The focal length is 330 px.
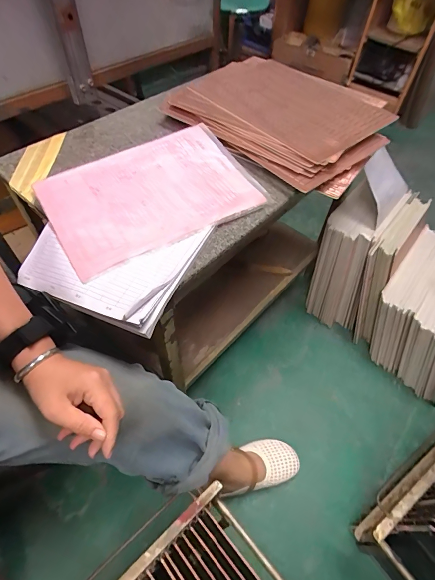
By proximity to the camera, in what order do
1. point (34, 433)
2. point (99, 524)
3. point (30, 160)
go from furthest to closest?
point (99, 524), point (30, 160), point (34, 433)

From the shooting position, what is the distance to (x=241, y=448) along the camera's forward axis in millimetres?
734

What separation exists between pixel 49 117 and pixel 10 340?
89.6cm

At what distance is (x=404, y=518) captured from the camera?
525 mm

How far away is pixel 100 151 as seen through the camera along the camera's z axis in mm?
578

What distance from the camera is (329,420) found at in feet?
2.714

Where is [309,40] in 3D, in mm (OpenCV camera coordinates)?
(444, -1209, 1592)

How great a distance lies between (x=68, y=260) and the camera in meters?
0.430

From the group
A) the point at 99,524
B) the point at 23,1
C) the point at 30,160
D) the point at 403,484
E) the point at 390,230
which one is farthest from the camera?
the point at 390,230

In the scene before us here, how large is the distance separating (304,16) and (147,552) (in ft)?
6.552

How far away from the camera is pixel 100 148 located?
583mm

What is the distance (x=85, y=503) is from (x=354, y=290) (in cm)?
81.0

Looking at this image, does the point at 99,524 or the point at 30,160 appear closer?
the point at 30,160

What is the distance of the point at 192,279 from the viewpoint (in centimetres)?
43.4

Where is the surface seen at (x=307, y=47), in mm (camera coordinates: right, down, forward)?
(447, -1210, 1640)

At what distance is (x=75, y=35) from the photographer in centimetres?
52.3

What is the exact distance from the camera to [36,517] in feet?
2.269

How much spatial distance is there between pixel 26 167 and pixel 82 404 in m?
0.415

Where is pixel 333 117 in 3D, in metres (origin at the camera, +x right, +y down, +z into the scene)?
(0.212, -0.314, 0.597)

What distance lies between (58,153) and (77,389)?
0.439 metres

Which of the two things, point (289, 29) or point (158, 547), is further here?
point (289, 29)

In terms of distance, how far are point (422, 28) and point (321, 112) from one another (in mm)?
1606
